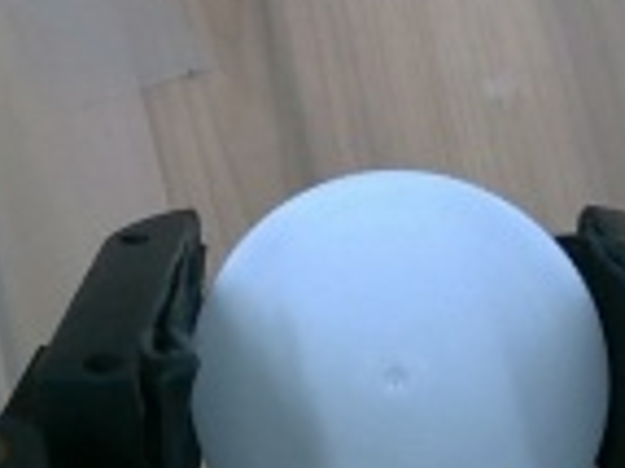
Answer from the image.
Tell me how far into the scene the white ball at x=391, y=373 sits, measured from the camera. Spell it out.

Seventy-eight millimetres

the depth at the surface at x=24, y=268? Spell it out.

One hundred ninety-one millimetres

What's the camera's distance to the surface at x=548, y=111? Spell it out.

One hundred eighty-three millimetres

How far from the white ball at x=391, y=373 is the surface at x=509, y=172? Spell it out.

One hundred thirteen millimetres

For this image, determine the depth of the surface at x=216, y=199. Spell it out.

One hundred eighty-eight millimetres

